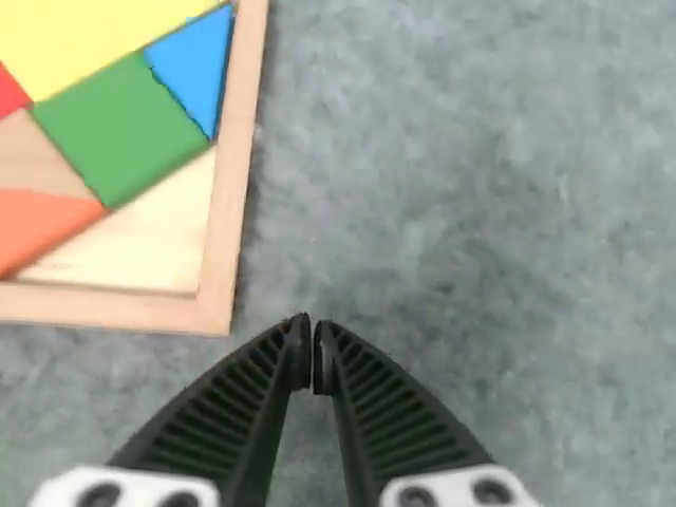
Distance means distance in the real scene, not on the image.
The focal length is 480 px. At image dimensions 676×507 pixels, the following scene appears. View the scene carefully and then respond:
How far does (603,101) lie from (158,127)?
171 millimetres

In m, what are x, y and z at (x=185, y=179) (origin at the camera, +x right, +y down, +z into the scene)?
(-0.046, -0.022, 0.151)

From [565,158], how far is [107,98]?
163mm

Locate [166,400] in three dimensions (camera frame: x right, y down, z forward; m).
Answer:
(-0.048, 0.044, 0.139)

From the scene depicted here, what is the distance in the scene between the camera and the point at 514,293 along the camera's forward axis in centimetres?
16.9

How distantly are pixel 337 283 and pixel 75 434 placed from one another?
0.086 meters

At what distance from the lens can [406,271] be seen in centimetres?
16.2

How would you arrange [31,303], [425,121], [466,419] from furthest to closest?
[425,121] → [466,419] → [31,303]

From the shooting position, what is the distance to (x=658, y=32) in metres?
0.209

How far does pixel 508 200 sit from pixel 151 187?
0.405ft

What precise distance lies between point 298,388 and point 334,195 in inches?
2.74

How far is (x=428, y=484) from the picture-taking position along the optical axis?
7.4 cm

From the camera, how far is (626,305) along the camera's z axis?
7.02 inches

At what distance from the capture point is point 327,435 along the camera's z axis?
0.144m

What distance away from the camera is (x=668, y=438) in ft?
0.559

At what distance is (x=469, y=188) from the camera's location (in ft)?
0.572

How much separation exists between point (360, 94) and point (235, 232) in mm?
71

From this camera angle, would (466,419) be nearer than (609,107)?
Yes

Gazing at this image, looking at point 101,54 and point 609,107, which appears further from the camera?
point 609,107

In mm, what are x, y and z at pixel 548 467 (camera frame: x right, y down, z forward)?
(71, 72, 158)

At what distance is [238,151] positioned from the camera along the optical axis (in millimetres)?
153

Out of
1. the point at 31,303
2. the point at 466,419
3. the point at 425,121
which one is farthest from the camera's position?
the point at 425,121
